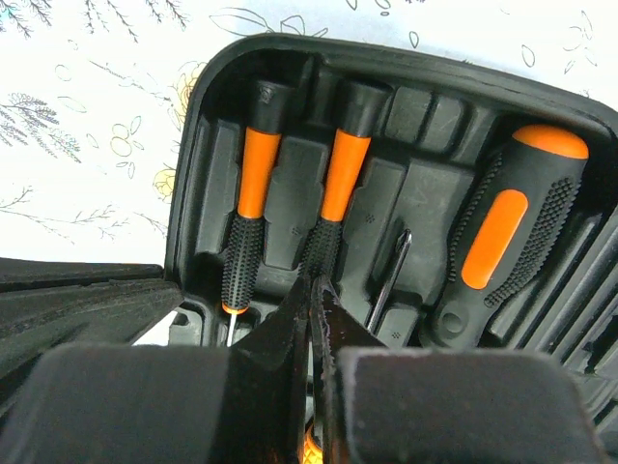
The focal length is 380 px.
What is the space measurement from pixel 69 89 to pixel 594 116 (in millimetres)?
161

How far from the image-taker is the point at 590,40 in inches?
4.48

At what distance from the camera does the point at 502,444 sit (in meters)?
0.029

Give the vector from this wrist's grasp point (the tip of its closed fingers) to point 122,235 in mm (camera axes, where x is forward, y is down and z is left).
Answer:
(6, -19, 78)

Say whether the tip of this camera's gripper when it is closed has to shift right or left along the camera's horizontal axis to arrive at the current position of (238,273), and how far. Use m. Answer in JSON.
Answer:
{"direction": "left", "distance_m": 0.026}

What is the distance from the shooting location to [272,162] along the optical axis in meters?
0.120

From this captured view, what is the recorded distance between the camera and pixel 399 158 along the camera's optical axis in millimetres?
115

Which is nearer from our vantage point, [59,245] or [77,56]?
[77,56]

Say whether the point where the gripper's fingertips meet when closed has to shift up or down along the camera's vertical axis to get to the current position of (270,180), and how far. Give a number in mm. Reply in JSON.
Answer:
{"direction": "up", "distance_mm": 37}

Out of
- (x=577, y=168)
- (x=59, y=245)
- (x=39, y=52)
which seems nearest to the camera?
(x=577, y=168)

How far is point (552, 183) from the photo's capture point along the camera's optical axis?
0.331ft

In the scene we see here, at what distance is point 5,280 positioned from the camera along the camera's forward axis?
102mm

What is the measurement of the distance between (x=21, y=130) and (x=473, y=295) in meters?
0.169

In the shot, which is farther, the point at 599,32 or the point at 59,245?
the point at 59,245

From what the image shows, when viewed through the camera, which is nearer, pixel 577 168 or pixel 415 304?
pixel 577 168

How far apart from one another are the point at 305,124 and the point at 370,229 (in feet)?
0.131

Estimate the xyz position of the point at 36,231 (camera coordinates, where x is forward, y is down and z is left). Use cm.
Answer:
(15.6, -0.2, 11.5)

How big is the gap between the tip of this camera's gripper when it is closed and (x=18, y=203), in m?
0.122

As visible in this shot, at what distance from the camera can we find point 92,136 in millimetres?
135

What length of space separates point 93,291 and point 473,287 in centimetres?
11.9

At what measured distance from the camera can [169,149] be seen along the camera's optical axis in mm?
136

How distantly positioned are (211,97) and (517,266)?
0.107 meters

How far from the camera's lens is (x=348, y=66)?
0.104 m

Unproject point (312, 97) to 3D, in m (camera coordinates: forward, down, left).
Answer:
(0.114, -0.042, 0.000)

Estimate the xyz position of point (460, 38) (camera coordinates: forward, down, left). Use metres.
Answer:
(0.115, -0.061, -0.045)

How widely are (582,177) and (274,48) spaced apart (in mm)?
97

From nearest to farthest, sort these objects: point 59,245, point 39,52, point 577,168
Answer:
point 577,168 → point 39,52 → point 59,245
